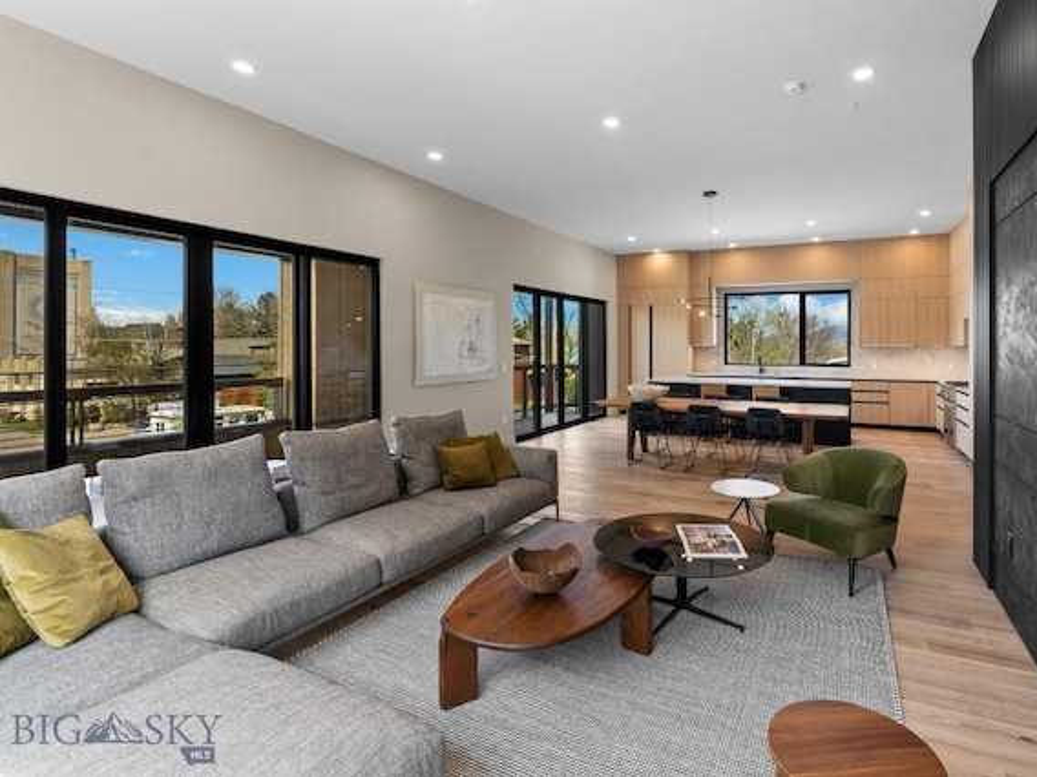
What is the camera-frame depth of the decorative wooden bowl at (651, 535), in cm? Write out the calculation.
Edge pixels: (629, 531), (673, 540)
Actual span across the view ~ 24.0 cm
Apparent span = sqrt((673 - 629)**2 + (540 - 531)**2) = 45 px
Focal length ~ 580 px
Depth = focal length * actual span / apparent span = 580 * 24.0 / 45 = 309.3 cm
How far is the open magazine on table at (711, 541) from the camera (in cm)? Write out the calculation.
Edge pixels: (676, 524), (747, 557)
Actual span across the view ~ 39.7 cm
Apparent span = sqrt((747 - 676)**2 + (557 - 524)**2) = 78 px
Depth = focal length * actual span / apparent span = 580 * 39.7 / 78 = 295.2 cm
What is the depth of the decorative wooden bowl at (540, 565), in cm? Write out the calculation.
Edge pixels: (508, 561), (581, 561)
Actual span across the view ~ 34.3 cm
Apparent span = 581 - 508 = 73 px
Depth = focal length * actual span / apparent span = 580 * 34.3 / 73 = 272.5 cm
